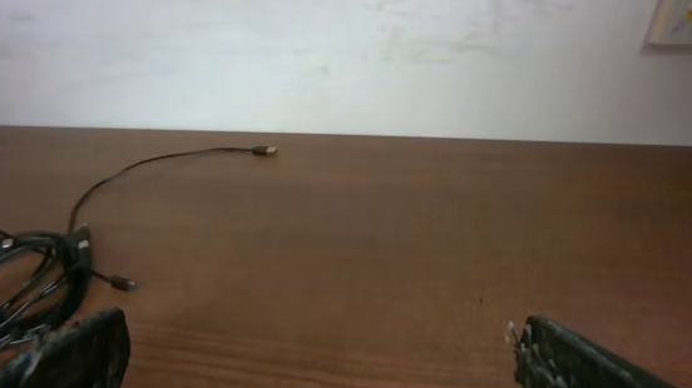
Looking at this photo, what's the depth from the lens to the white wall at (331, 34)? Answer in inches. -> 21.8 inches
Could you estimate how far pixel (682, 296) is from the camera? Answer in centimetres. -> 34.1 centimetres
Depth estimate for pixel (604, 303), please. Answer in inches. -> 13.1 inches
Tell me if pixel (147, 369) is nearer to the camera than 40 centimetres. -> yes
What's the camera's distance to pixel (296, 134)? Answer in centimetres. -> 62.5 centimetres
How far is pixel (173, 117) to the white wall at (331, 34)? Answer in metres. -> 0.285 metres
